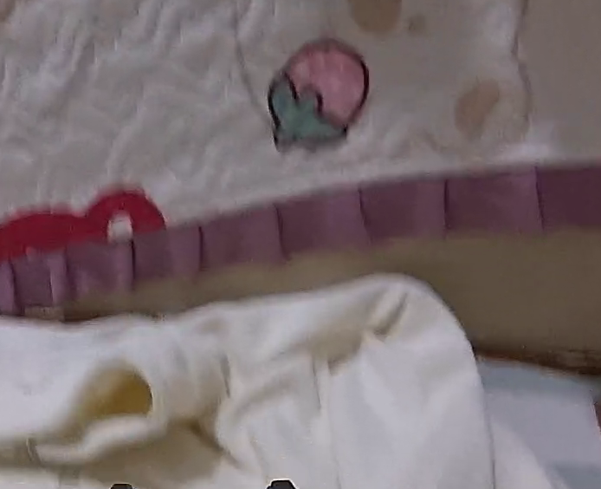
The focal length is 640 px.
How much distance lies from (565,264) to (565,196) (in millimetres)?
58

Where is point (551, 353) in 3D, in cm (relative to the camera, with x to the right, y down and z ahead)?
(19.9, 7.8, 47.6)

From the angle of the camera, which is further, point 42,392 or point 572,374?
point 572,374

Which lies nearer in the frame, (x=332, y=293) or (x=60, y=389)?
(x=60, y=389)

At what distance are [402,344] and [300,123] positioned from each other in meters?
0.16

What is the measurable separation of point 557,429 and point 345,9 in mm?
309

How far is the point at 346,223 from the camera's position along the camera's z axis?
1.471 ft

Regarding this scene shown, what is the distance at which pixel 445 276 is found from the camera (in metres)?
0.46

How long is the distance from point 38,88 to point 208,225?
0.17m

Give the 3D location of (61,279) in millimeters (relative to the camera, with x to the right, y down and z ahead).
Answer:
(-199, 26, 514)

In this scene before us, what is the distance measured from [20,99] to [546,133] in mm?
374

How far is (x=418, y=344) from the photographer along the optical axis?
420 millimetres

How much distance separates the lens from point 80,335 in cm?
45.6

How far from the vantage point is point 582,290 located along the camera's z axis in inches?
17.54

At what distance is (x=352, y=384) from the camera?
0.40 metres

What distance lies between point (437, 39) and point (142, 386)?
276 millimetres

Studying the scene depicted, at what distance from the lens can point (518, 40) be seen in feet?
1.24

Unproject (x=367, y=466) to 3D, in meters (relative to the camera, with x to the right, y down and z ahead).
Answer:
(0.039, 0.118, 0.335)

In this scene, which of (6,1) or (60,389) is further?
(6,1)

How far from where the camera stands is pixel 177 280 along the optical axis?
497mm

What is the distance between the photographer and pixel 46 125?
0.46m
